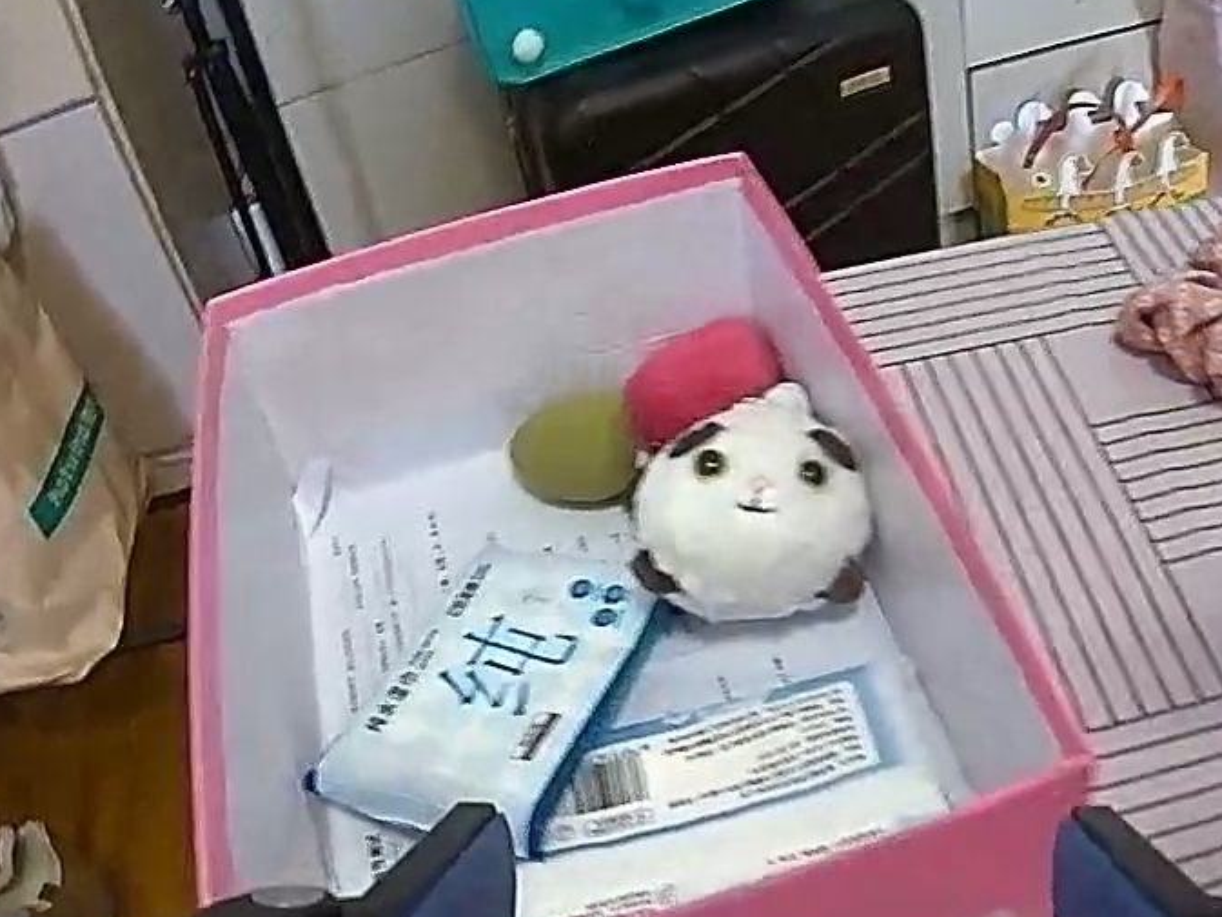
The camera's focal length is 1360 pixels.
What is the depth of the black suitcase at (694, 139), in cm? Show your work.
Actual span ≈ 35.6 cm
Edge pixels: (522, 176), (927, 90)
Span in pixels = √((927 − 522)² + (176 − 90)²) = 414 px
Distance = focal length × actual span ÷ span in pixels = 1360 × 35.6 ÷ 414 = 116.9 cm
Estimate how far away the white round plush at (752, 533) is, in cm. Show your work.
Actual span ≈ 6.5 cm
Edge pixels: (720, 415), (775, 616)
Span in pixels = √((775 − 720)² + (616 − 415)²) = 208 px
Distance = focal length × actual span ÷ span in pixels = 1360 × 6.5 ÷ 208 = 42.5 cm
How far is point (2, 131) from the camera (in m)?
1.152
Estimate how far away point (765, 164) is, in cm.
111.6
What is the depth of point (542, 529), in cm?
50.3
